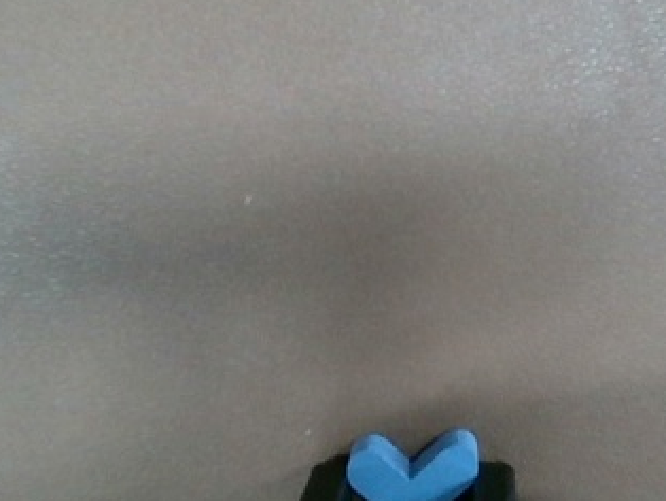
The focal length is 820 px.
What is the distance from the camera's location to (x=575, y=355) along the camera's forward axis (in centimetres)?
15.0

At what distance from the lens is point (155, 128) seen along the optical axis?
6.17 inches

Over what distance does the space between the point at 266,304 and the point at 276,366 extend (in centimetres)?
1.2

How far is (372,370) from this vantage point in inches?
6.18

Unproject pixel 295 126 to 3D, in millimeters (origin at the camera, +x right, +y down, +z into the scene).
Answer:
(-6, -23, 153)

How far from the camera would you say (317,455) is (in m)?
0.161

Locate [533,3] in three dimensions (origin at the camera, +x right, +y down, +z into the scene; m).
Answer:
(0.036, -0.045, 0.142)

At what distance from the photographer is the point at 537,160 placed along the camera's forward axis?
146mm

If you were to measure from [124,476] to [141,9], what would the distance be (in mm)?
88

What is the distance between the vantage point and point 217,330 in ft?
0.527

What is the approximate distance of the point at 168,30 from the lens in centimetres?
15.4

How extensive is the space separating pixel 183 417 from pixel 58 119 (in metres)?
0.060

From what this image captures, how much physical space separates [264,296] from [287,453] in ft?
0.101

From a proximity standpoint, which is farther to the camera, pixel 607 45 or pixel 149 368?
pixel 149 368

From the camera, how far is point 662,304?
5.76 inches

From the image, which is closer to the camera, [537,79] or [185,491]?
[537,79]

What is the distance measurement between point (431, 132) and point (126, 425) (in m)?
0.081

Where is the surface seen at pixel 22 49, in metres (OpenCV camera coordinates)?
(-0.056, -0.037, 0.158)

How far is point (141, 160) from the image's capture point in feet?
0.519

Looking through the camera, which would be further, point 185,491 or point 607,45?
point 185,491

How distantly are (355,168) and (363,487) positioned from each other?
5.8 cm
